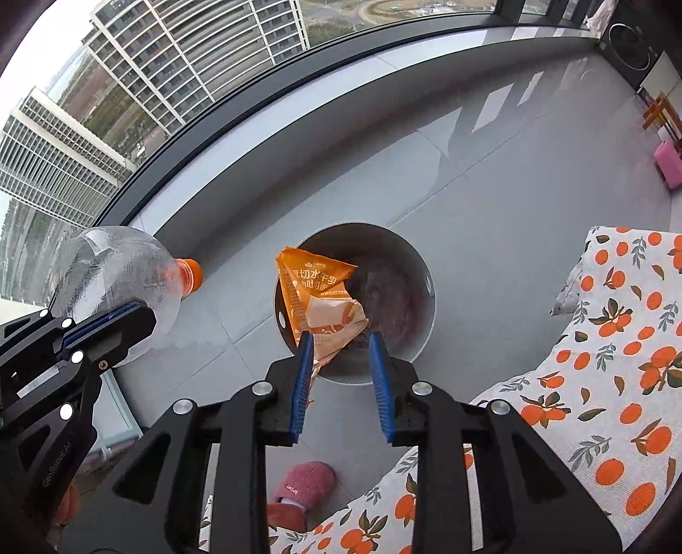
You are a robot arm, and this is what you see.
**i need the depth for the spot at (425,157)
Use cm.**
Maybe 70.1 cm.

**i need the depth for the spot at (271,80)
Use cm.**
Maybe 55.7 cm.

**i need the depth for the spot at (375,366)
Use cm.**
Maybe 10.5 cm.

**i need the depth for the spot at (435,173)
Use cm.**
Maybe 68.7 cm.

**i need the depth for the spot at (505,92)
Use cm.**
Maybe 73.0 cm.

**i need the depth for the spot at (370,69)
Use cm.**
Maybe 56.9 cm.

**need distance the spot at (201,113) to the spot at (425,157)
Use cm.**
~67.0 cm

